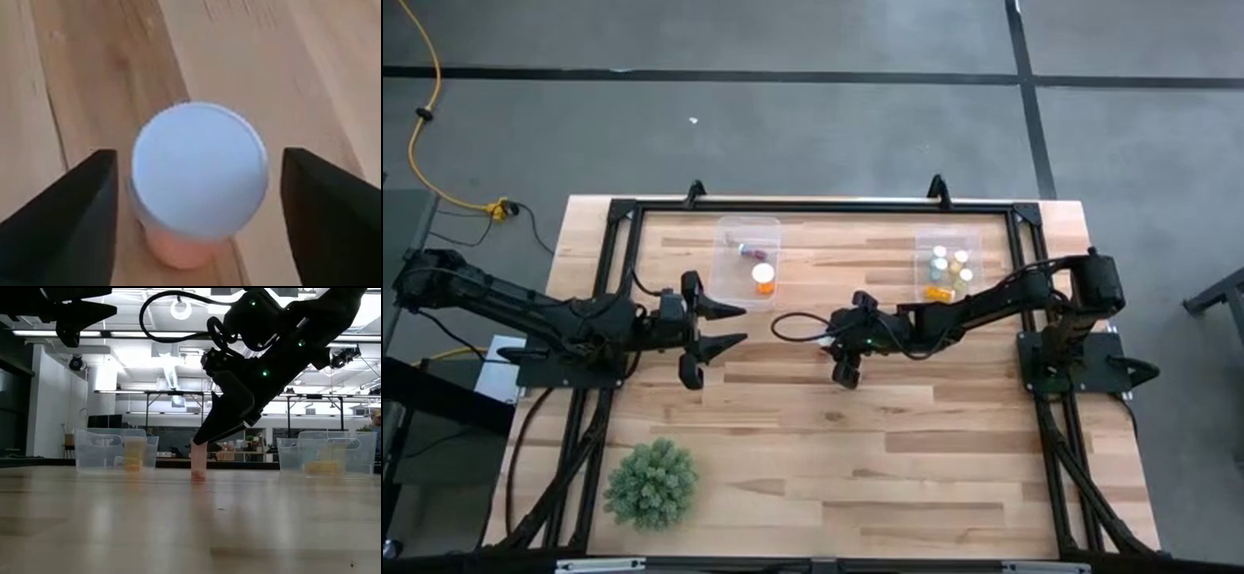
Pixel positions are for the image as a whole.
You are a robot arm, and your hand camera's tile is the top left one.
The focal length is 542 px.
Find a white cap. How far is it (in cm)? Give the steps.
Pixel: (197, 174)
Edges: (199, 103), (199, 238)
Apparent size = 238 − 103 = 135 px
Real size ≈ 2.5 cm
Distance from the camera = focal length × real size / apparent size = 542 × 2.5 / 135 = 10.0 cm
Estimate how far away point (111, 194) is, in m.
0.092
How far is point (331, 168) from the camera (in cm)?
9.5
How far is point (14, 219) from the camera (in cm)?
7.4
